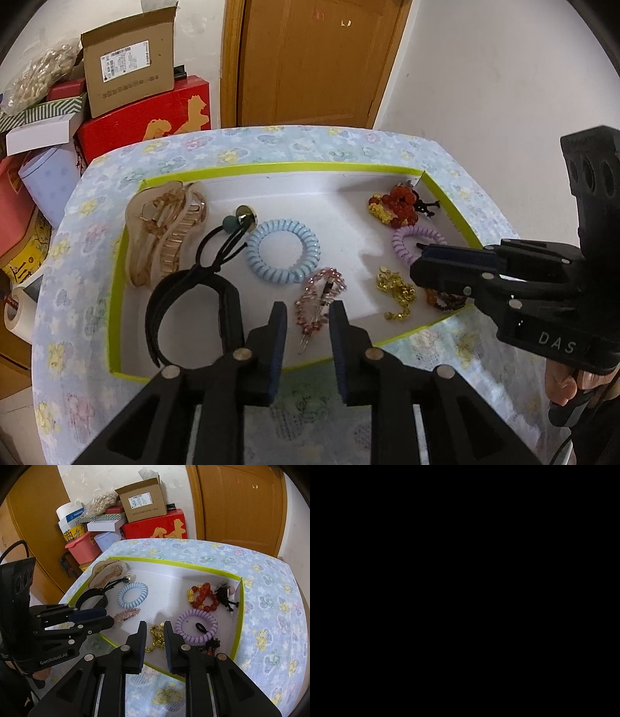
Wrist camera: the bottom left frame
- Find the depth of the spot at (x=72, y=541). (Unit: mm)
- 627 mm
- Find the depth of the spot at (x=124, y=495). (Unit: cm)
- 48.9 cm
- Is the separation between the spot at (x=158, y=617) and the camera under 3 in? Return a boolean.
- False
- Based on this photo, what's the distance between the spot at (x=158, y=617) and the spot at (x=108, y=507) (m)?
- 0.706 m
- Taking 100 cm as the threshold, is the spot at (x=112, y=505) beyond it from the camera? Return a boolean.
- False
